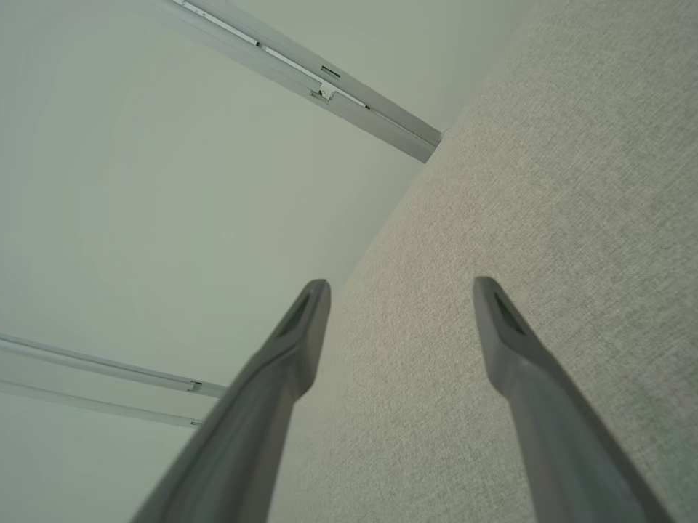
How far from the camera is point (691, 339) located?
0.117 metres

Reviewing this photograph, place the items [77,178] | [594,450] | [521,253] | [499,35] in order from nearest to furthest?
[594,450] < [521,253] < [499,35] < [77,178]

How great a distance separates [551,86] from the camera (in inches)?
9.30

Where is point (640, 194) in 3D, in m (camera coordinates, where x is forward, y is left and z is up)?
(0.150, -0.134, 0.031)

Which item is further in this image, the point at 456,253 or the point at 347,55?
the point at 347,55

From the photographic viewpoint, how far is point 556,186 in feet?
0.651

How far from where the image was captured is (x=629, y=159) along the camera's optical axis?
0.527 ft

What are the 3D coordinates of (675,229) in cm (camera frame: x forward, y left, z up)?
(13.2, -13.4, 1.3)

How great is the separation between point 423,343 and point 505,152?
0.157 meters

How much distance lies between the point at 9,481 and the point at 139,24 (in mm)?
1095

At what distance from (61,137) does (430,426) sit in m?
0.858

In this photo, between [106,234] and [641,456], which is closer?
[641,456]

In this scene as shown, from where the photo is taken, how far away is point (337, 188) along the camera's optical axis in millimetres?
787

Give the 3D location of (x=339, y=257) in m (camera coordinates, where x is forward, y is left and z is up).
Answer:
(0.902, 0.022, 0.009)

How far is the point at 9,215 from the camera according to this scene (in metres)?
0.839

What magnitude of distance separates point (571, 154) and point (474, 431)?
170mm

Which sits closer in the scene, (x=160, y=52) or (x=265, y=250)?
(x=160, y=52)

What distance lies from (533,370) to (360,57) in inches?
27.00

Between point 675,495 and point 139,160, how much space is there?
2.908ft

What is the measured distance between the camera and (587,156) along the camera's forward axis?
7.29 inches

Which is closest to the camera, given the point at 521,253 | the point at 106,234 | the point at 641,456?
the point at 641,456

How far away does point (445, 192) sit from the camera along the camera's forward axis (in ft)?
1.070

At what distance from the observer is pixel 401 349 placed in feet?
0.960
